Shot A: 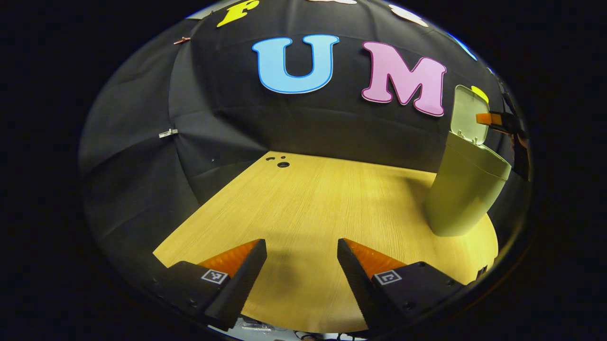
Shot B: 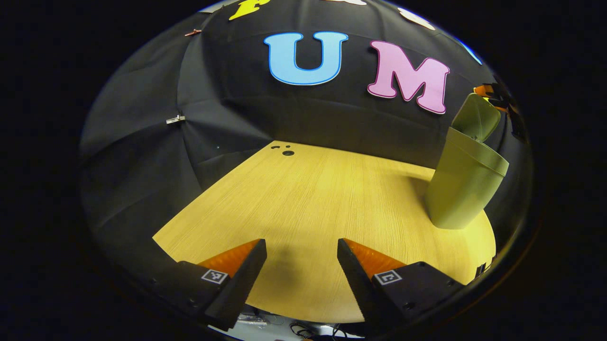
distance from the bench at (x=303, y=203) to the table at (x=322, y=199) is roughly 2 inches
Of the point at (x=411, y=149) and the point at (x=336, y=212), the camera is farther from the point at (x=411, y=149).
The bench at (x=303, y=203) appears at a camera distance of 15 inches.
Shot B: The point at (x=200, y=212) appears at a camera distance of 12 inches.
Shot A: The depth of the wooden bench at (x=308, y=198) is 18 inches.
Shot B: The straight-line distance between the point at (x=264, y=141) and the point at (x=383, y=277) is 30 inches.
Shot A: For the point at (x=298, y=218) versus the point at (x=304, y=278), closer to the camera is the point at (x=304, y=278).
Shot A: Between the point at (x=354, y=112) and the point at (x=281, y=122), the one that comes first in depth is the point at (x=354, y=112).
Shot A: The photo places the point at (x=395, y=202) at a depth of 16 inches.
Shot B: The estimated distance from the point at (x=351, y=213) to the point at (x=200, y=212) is 15 inches.
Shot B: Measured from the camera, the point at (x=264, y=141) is 29 inches away.
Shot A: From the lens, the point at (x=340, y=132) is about 23 inches away.
